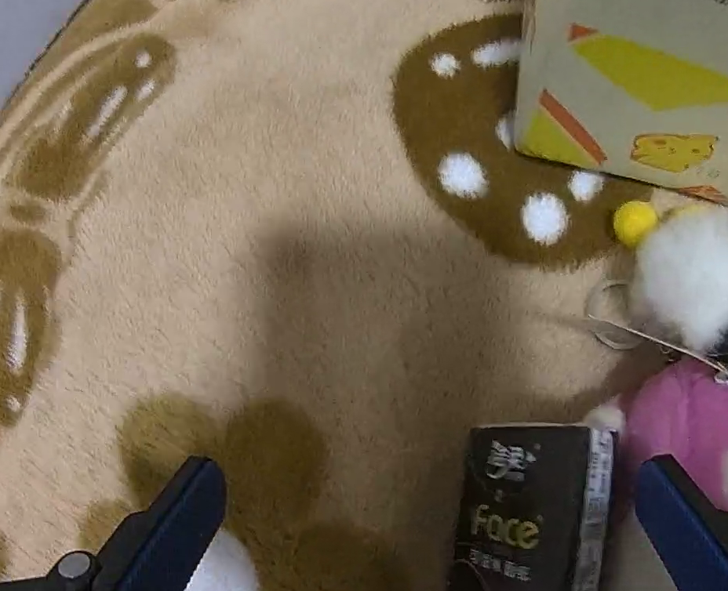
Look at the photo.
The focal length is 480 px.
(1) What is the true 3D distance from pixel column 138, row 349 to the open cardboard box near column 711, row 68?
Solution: 198 mm
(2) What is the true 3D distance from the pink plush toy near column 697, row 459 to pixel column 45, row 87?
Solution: 360 mm
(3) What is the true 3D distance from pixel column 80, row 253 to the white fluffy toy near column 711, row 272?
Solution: 227 mm
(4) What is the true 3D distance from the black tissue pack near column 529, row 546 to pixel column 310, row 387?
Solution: 81 mm
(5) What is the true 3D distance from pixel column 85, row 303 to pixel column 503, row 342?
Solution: 160 mm
